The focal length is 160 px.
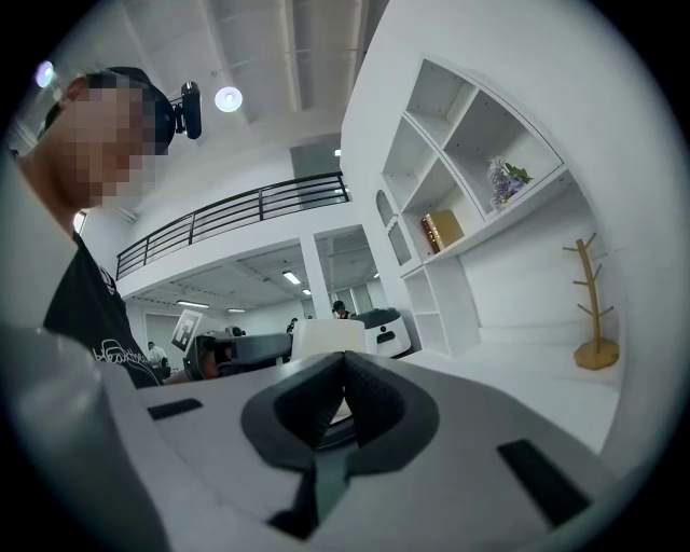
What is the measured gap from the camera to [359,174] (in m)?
1.950

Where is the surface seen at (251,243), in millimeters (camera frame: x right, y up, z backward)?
(-1443, 484, -2285)

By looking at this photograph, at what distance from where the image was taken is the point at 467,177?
0.426 meters

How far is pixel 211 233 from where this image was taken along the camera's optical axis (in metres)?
2.491

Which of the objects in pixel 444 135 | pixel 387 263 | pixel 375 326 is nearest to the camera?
pixel 444 135

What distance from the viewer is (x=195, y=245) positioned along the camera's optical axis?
2.236 meters

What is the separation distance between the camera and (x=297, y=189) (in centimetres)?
273.4

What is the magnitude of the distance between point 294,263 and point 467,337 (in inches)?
139.53

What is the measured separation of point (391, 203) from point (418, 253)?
353 mm

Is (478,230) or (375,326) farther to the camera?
(375,326)

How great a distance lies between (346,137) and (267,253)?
7.960 feet

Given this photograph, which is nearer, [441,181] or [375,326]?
[441,181]

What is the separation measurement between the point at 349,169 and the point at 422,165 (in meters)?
1.775

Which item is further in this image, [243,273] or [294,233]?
[243,273]

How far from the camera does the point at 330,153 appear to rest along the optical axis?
3.348m

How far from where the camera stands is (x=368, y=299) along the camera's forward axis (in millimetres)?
5017

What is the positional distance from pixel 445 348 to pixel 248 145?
4947 millimetres

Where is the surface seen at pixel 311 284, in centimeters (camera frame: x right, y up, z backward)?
(-47.0, -13.1, -218.7)

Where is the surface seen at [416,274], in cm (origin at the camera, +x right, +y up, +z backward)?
(46.0, 0.1, -100.5)

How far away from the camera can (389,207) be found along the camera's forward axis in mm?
1106

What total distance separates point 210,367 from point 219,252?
2.830 m

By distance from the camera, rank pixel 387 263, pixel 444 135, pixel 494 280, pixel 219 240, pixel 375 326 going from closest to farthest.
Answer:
1. pixel 444 135
2. pixel 494 280
3. pixel 375 326
4. pixel 387 263
5. pixel 219 240

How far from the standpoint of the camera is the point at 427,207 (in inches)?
33.61
